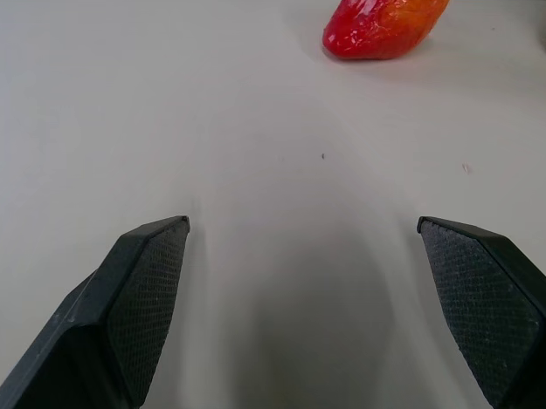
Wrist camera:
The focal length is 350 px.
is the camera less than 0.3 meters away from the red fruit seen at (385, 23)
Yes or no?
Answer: Yes
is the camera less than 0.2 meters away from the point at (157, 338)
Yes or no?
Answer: Yes
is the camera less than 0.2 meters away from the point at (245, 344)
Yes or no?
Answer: Yes
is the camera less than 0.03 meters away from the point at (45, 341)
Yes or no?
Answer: No
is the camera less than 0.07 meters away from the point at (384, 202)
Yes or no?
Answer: No
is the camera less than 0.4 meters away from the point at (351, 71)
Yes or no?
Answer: Yes
